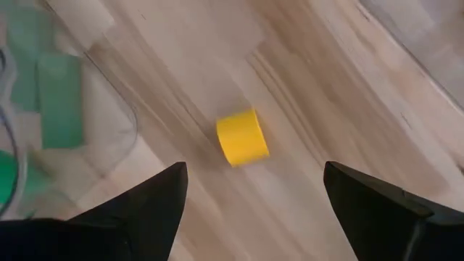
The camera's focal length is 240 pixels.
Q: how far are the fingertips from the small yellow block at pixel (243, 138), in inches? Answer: Approximately 2.3 inches
